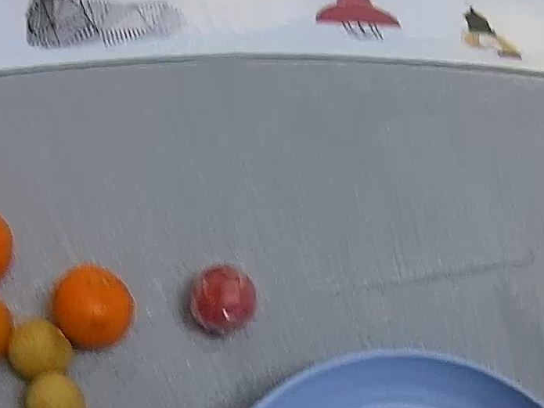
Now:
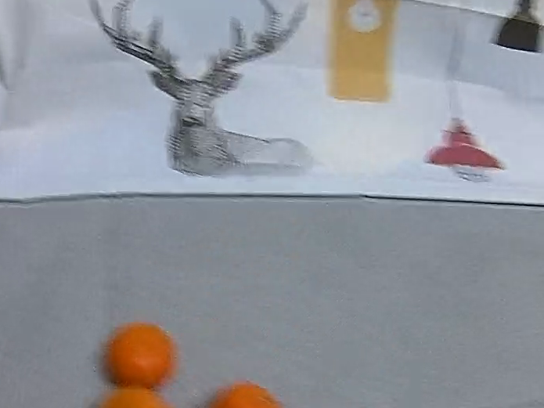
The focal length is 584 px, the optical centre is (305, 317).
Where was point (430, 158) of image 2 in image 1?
[317, 16]
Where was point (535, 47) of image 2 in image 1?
out of view
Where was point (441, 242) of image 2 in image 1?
[326, 100]
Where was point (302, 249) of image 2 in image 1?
[165, 114]
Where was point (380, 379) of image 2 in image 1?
[252, 252]
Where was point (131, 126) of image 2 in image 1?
out of view
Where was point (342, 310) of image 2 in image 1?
[208, 177]
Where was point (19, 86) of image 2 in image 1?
out of view
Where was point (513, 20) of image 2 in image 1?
out of view
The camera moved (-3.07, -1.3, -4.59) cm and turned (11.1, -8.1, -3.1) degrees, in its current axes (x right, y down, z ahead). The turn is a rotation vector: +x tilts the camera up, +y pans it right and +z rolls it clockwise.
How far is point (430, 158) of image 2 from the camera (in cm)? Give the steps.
In image 1: (317, 16)
Lens distortion: too large to triangulate
Depth by eye ~ 53.6 cm
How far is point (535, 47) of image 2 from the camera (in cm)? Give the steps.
In image 1: out of view, so can't triangulate
Depth by eye ~ 53.5 cm
